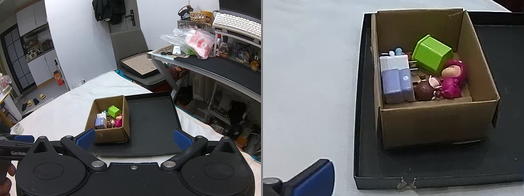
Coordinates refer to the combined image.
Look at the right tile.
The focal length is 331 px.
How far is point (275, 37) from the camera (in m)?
0.578
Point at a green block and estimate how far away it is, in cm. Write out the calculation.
Location: (432, 53)
Opposite edges: (415, 45), (445, 64)
Size in the image = √((445 − 415)² + (64 − 45)²) = 36 px
Physical size ≈ 5.3 cm
Distance from the camera = focal length × physical size / size in the image = 331 × 5.3 / 36 = 48.7 cm
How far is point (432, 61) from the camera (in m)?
0.493
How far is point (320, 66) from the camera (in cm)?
53.0
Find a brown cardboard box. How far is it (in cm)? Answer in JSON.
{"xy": [438, 120], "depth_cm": 39.2}
